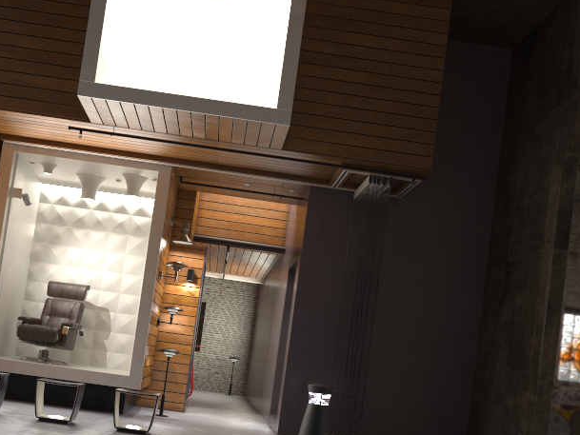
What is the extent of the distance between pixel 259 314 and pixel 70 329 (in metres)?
7.70

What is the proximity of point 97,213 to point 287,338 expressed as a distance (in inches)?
129

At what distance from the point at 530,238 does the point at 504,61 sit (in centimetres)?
276

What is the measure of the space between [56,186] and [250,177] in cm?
297

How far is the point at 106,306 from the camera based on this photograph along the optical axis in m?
11.4

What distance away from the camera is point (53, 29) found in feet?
29.3

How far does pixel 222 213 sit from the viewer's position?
1322cm

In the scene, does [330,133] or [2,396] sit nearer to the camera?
[2,396]

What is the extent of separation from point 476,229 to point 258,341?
723cm

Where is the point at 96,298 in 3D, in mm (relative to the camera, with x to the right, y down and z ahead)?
(-2651, 1103, 11402)

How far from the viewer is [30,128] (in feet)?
30.8

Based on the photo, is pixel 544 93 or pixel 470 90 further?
pixel 470 90

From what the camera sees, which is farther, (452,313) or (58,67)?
(452,313)

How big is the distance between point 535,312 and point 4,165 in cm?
620

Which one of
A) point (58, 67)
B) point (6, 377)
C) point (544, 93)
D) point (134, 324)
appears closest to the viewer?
point (6, 377)

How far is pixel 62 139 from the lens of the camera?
9.72 meters

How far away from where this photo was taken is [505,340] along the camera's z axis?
30.6ft

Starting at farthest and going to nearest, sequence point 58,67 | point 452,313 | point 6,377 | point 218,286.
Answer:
point 218,286 → point 452,313 → point 58,67 → point 6,377

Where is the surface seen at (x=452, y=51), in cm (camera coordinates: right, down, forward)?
(199, -202, 1080)

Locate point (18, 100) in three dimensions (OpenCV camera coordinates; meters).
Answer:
(-2.82, -1.21, 8.78)

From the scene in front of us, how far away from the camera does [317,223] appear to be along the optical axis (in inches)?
405

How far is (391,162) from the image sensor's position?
904cm

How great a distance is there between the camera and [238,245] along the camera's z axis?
42.1ft
